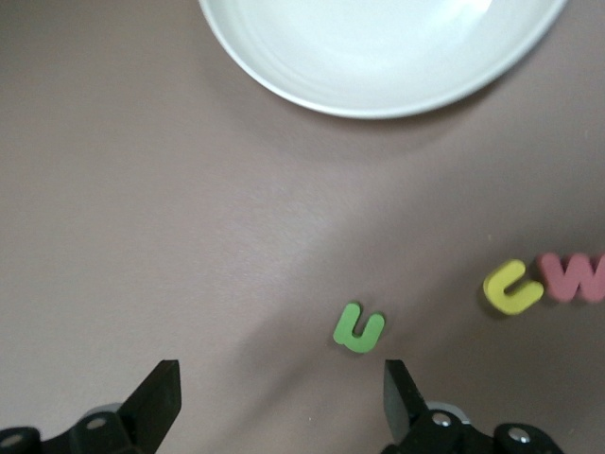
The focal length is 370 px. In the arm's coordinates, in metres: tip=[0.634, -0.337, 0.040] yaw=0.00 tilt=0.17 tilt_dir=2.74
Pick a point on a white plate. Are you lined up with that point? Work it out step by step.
White plate: pixel (357, 59)
Going straight down, the gripper lands at: (301, 336)
Gap right in the picture ~ 0.035 m
Gap up in the picture ~ 0.155 m
Picture right, in the arm's axes = (cos(yaw), sin(yaw)) = (cos(0.00), sin(0.00)) = (1.000, 0.000)
Picture up, in the arm's axes = (-sin(yaw), cos(yaw)) = (0.000, 1.000)
Move = gap right * picture right + gap up * picture up = 0.035 * (1.000, 0.000) + 0.155 * (0.000, 1.000) = (0.035, 0.155) m
Goal = tip + move = (0.634, -0.337) + (0.035, 0.155) = (0.669, -0.182) m
Distance to move = sqrt(0.035**2 + 0.155**2) = 0.159 m
Lined up (within 0.02 m)? 0.159 >= 0.02, so no
